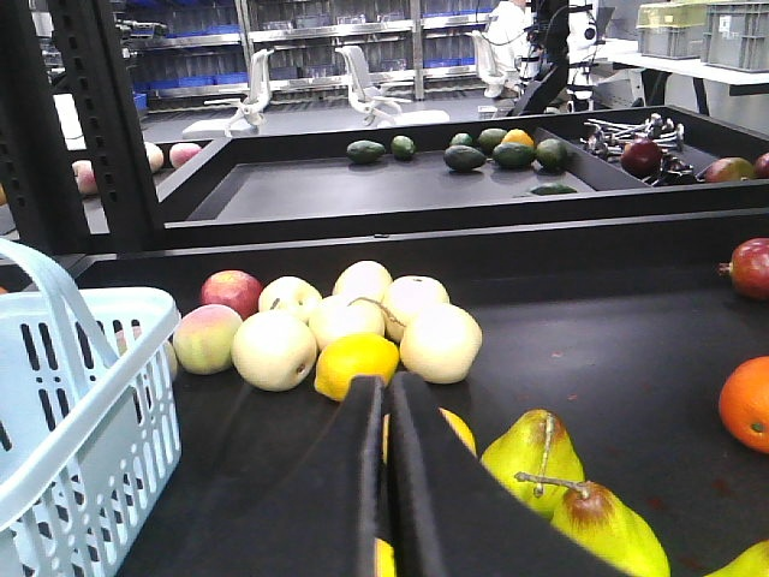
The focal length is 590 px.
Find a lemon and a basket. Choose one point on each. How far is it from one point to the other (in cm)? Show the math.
Lemon: pixel (358, 354), depth ≈ 58.1 cm
Basket: pixel (89, 429), depth ≈ 35.3 cm
Offset across the image ≈ 15.0 cm
Depth offset = 58.1 - 35.3 = 22.8 cm
Straight-line distance = √(offset across the image² + depth offset²) = √(15.0² + 22.8²) = 27.3 cm
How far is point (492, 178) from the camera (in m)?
1.309
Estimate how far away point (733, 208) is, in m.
0.920
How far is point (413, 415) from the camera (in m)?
0.097
